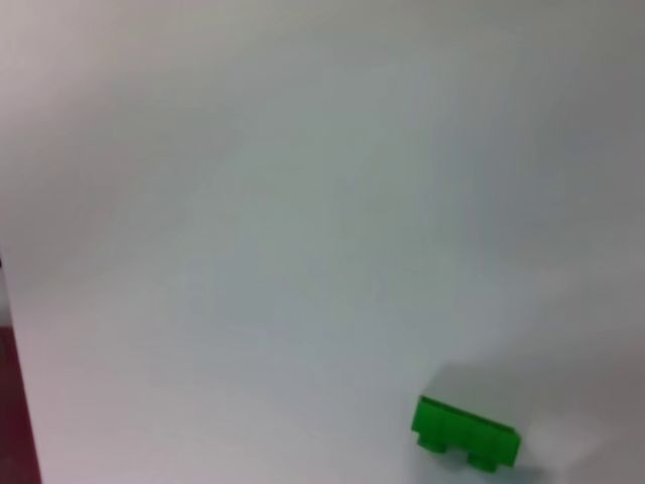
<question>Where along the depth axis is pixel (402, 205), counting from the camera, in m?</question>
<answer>0.213 metres</answer>
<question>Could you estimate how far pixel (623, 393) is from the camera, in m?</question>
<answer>0.194 metres</answer>
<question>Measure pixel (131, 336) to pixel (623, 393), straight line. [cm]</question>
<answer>16.7 centimetres</answer>
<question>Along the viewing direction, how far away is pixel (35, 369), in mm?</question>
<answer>226 millimetres</answer>
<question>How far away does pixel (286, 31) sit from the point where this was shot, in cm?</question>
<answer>22.8 centimetres</answer>
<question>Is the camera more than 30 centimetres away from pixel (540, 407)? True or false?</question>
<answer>false</answer>
